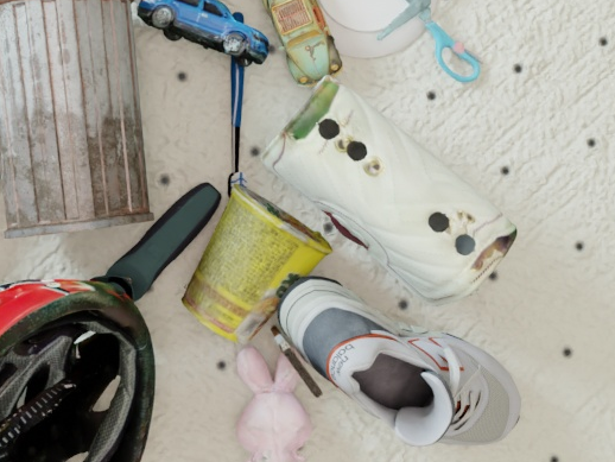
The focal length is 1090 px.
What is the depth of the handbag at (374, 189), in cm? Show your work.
Opposite edges: (293, 118), (487, 276)
Actual span parallel to the image plane ≈ 20.5 cm
Apparent span = √((487 - 293)² + (276 - 118)²) = 250 px
Depth = focal length · actual span / apparent span = 1090 · 20.5 / 250 = 89.4 cm
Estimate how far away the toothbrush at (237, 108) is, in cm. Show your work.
Opposite edges: (237, 12), (236, 184)
Actual span parallel to the image plane ≈ 15.0 cm
Apparent span = √((237 - 236)² + (184 - 12)²) = 172 px
Depth = focal length · actual span / apparent span = 1090 · 15.0 / 172 = 95.1 cm
